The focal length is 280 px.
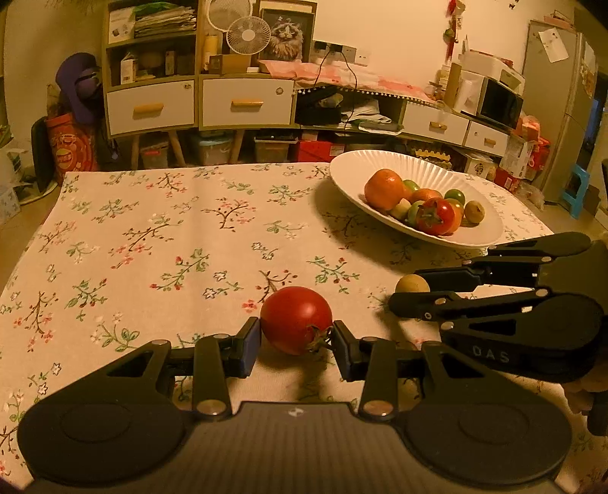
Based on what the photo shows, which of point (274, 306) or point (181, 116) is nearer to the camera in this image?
point (274, 306)

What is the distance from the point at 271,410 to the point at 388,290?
0.587 feet

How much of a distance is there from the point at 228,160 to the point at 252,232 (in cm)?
103.8

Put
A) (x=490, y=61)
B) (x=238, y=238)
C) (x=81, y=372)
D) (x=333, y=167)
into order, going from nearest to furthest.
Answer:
(x=81, y=372) → (x=238, y=238) → (x=333, y=167) → (x=490, y=61)

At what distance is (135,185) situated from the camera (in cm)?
30.2

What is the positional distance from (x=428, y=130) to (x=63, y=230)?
151.7 cm

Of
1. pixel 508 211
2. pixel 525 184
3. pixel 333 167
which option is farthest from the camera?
pixel 525 184

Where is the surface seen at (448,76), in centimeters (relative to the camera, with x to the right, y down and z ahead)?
(84.7, -102.4, 115.6)

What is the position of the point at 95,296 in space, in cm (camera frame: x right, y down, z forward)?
(-15.3, 2.8, 17.6)

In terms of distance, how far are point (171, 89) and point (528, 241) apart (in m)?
1.141

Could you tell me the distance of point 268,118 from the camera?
1049mm

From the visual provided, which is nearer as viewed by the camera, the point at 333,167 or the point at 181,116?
the point at 333,167

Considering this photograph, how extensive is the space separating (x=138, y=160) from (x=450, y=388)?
1320mm

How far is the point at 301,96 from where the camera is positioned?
3.330ft

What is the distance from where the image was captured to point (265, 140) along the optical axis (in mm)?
1120

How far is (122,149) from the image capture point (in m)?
1.008

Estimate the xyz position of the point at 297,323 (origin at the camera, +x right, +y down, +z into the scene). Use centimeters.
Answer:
(0.1, 3.1, 13.8)

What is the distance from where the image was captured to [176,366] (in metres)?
0.090

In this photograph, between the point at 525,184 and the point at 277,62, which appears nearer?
the point at 277,62

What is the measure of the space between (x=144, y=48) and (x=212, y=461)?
1.319m

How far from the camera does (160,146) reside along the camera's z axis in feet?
3.371

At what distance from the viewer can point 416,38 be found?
1116 mm

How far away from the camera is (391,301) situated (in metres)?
0.193
